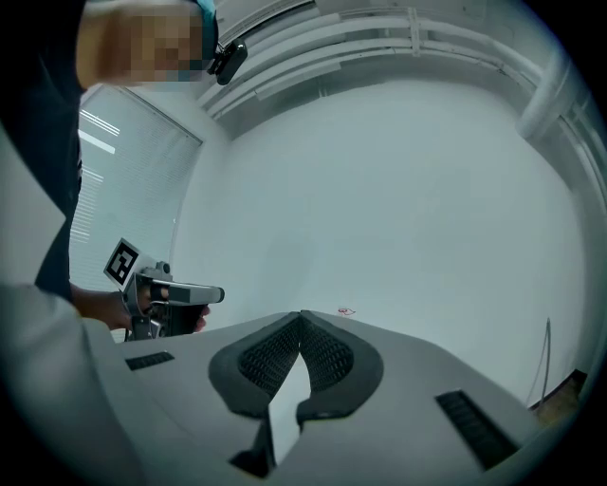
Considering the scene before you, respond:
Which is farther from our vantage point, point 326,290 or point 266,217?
point 266,217

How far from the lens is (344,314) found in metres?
0.605

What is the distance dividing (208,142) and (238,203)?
91.3cm

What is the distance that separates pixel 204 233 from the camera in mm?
1155

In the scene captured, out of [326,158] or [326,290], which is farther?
[326,158]

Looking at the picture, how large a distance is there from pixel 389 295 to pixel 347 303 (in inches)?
7.51

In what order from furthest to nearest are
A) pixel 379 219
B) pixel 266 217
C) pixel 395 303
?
1. pixel 266 217
2. pixel 379 219
3. pixel 395 303

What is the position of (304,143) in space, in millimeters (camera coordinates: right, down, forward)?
(11, -692, 912)

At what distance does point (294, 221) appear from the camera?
0.806 meters

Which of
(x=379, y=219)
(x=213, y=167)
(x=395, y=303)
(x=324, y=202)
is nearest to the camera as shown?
(x=395, y=303)

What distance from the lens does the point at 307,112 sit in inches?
38.92

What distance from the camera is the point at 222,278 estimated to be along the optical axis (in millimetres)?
943

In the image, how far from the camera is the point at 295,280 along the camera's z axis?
731mm

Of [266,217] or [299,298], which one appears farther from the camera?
[266,217]

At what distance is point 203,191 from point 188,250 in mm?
573

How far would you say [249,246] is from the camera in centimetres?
89.8

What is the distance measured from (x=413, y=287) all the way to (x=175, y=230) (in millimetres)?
1588

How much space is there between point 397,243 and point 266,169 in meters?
0.993

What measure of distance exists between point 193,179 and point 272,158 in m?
0.781

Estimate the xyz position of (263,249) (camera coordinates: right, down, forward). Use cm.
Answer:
(-24.4, 5.2, 85.1)

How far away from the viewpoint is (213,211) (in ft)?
3.799

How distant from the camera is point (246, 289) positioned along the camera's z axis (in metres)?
0.838

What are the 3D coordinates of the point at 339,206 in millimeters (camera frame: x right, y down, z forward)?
(186, -178, 722)
